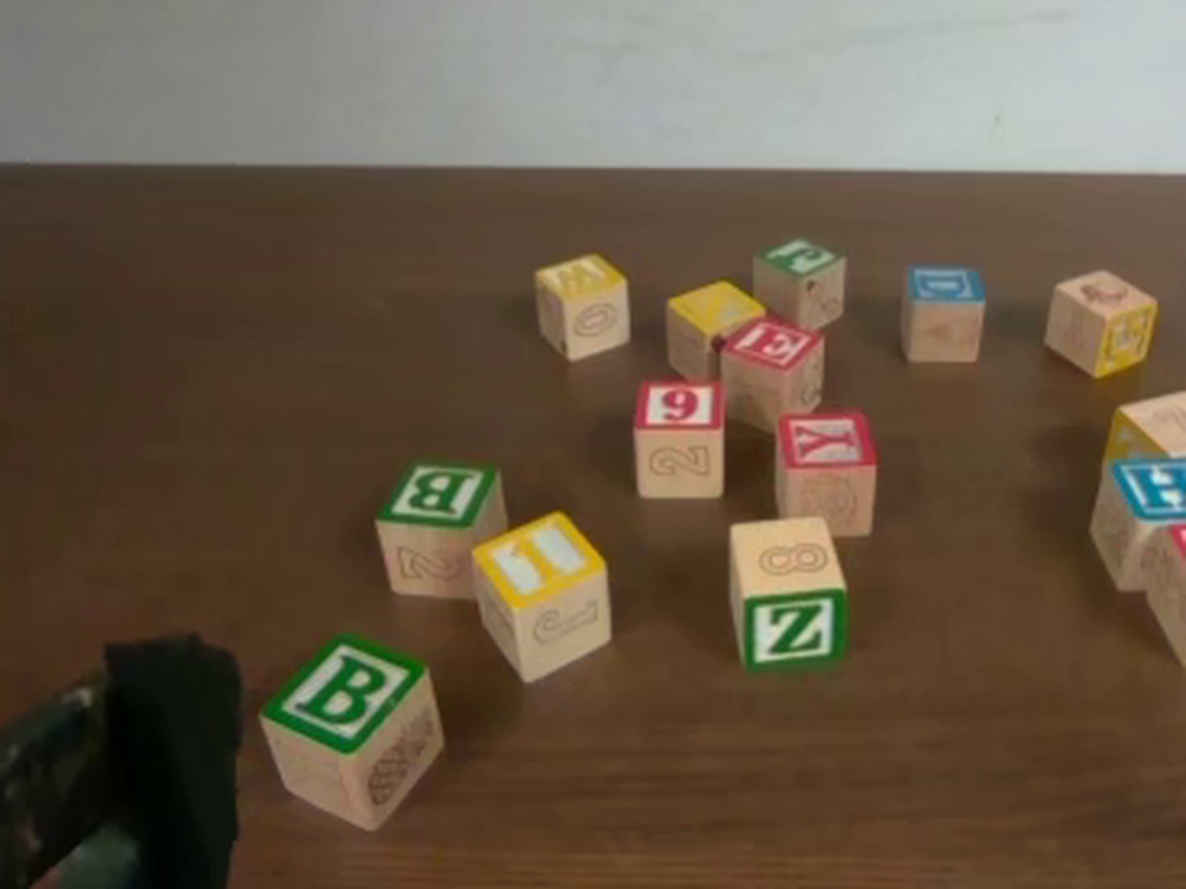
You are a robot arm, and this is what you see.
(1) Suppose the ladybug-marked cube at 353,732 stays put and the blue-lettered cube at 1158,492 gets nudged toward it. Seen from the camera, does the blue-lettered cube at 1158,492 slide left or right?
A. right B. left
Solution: B
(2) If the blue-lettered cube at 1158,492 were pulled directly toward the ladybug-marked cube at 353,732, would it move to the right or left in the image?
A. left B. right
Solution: A
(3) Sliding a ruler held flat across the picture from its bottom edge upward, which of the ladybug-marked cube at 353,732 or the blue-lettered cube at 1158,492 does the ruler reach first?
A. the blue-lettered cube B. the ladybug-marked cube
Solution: B
